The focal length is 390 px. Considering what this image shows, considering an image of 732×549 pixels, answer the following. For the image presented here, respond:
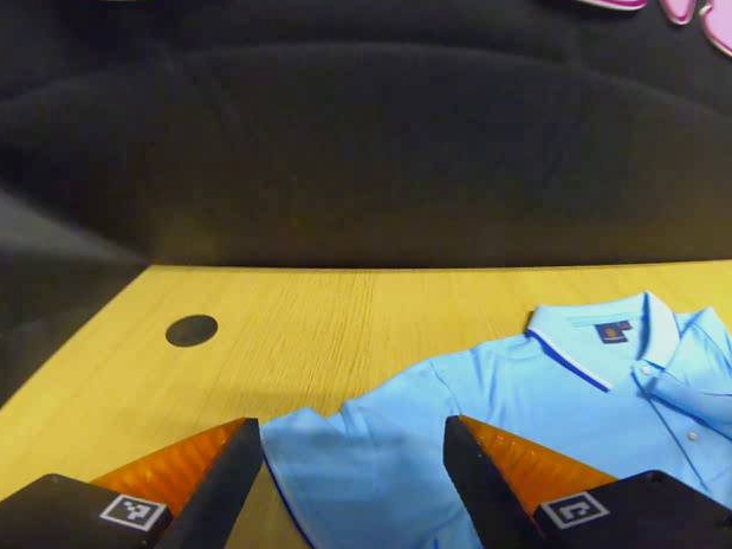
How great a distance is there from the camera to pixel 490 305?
358 millimetres

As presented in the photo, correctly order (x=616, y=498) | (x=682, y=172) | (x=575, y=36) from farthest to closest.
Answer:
(x=682, y=172) > (x=575, y=36) > (x=616, y=498)

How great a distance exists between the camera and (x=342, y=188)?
33.3 centimetres

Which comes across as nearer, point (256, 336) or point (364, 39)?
point (364, 39)

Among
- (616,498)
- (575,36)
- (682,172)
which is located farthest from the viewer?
(682,172)

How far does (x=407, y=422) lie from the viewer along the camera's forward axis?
229mm

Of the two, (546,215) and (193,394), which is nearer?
(193,394)

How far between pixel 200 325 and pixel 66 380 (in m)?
0.153

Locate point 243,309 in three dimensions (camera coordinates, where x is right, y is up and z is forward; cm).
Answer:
(-12.2, -4.0, 36.6)

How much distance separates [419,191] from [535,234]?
0.448 feet

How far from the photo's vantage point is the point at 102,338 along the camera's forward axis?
316 mm

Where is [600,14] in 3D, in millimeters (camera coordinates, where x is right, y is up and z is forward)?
(190, 231, 189)

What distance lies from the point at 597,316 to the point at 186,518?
36.6 cm

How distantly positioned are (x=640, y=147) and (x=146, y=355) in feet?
1.681

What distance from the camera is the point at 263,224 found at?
14.48 inches

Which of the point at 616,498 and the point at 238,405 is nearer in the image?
the point at 616,498

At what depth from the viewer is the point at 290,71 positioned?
24.7 centimetres

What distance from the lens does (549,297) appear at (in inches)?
14.14

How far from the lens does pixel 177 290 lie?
396 mm

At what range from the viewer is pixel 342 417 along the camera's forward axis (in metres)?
0.241

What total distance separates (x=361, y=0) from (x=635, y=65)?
0.784 feet

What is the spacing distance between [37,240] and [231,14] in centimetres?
36.1

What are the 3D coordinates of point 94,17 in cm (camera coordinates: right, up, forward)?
(-22.9, 23.9, 18.1)
